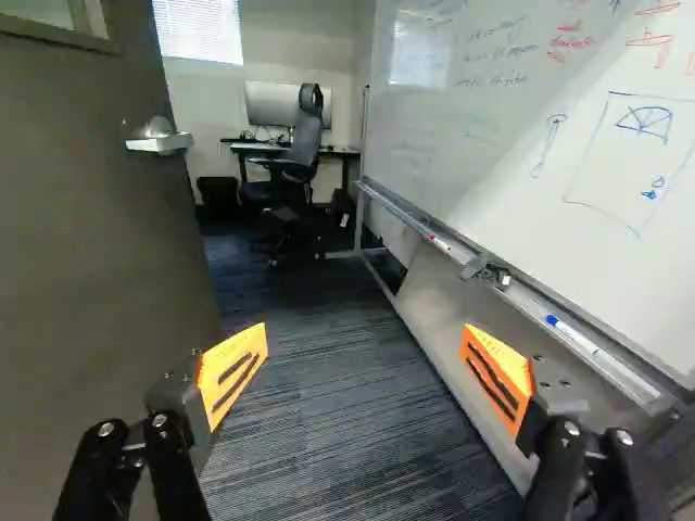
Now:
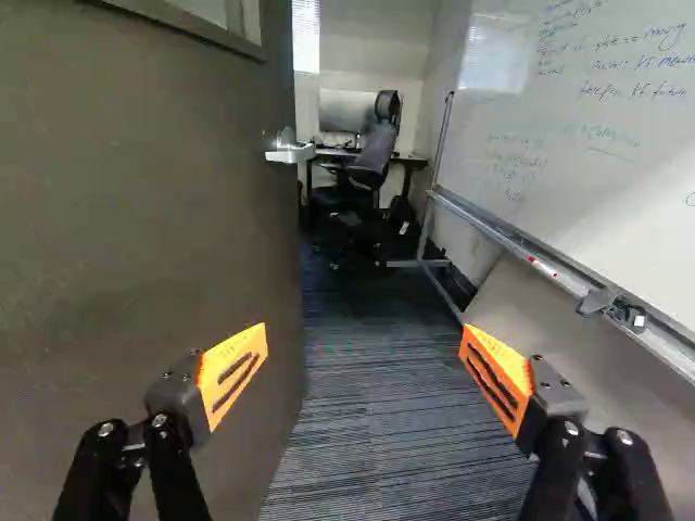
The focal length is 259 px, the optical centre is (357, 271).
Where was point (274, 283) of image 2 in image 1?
[166, 275]
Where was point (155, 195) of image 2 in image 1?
out of view
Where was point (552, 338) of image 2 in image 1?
[461, 307]
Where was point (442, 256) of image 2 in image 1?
[380, 245]
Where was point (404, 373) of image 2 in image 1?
[338, 357]
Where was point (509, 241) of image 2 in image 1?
[417, 222]
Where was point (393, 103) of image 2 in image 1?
[316, 96]
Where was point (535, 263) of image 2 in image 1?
[435, 240]
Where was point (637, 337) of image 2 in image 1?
[503, 294]
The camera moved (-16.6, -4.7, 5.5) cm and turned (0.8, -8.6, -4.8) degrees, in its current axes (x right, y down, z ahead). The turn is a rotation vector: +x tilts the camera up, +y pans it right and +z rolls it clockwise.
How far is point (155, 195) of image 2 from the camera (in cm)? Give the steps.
In image 1: out of view, so can't triangulate
Depth ≈ 29.9 cm
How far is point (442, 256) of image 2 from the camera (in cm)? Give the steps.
In image 1: (380, 245)
Lens distortion: small
With the camera's turn undone = (380, 245) rotated by (-0.8, 8.6, 4.8) degrees = (422, 252)
Disparity in x = 422 - 442 = -20 px
Pixels from centre = 422 - 357 = 65 px
Depth = (focal length * move right - pixels from centre * move ahead) / disparity = (259 * (-16.6) - 65 * 5.5) / (-20) = (-4299.4 - 357.5) / (-20) = -4656.9 / (-20) = 232.8 cm
